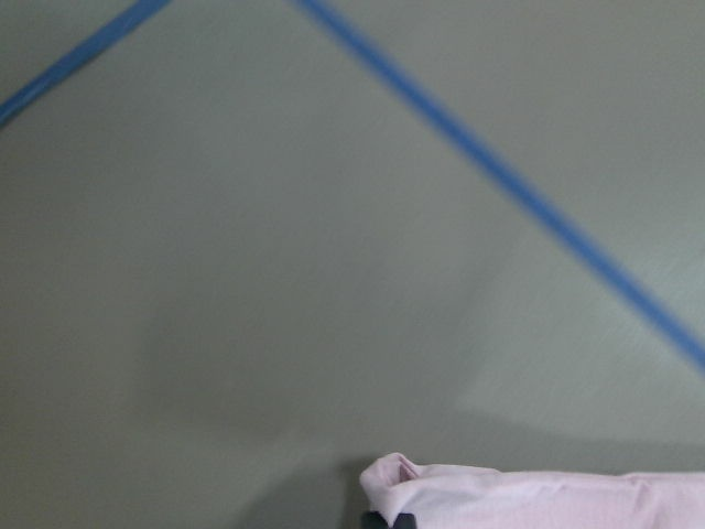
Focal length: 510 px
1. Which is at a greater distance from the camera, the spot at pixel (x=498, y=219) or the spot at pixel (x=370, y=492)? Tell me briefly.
It would be the spot at pixel (x=498, y=219).
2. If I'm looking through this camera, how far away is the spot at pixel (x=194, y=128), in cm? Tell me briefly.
I'd say 21.3 cm.
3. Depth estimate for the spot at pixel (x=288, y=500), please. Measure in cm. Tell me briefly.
That's 18.5 cm.
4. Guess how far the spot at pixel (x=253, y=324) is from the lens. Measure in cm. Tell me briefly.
I'd estimate 19.8 cm.
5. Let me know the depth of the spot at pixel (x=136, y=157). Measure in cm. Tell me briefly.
Close to 20.8 cm.
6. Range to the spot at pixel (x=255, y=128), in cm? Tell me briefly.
Around 21.6 cm.
